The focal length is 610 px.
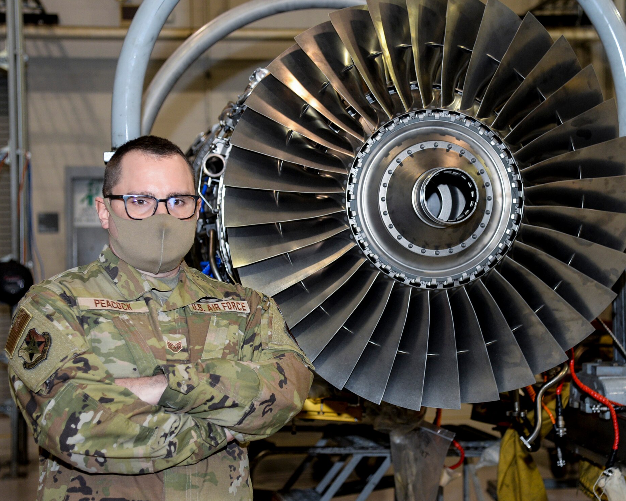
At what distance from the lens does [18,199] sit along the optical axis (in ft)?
12.9

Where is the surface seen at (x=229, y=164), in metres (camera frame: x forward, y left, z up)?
(1.39, 0.19, 0.19)

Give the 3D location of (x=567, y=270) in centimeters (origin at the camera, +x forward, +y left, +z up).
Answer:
(140, -58, -5)

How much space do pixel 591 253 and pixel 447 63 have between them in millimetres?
547

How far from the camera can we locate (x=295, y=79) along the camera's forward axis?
4.60 feet

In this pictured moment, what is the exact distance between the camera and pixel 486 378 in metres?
1.37

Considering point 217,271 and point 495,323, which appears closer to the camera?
point 495,323

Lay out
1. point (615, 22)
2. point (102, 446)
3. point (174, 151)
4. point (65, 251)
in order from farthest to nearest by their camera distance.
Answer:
point (65, 251)
point (615, 22)
point (174, 151)
point (102, 446)

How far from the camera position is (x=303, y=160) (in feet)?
4.63

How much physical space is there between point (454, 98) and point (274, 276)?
2.08ft

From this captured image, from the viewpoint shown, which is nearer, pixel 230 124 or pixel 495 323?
pixel 495 323

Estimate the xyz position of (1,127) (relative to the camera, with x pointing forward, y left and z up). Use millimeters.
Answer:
(5705, 2888, 1141)

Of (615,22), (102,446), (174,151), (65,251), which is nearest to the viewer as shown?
(102,446)

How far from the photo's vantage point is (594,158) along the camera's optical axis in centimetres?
141

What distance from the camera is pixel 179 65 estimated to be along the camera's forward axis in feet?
7.98

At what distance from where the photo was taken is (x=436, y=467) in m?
1.93

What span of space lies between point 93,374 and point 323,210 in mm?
627

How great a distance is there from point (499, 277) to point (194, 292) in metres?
0.72

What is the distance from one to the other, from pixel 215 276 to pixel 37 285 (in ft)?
2.12

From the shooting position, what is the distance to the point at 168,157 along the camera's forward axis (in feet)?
4.25

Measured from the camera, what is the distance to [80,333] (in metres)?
1.16

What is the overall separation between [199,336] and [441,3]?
0.92 meters

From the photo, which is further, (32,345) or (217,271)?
(217,271)
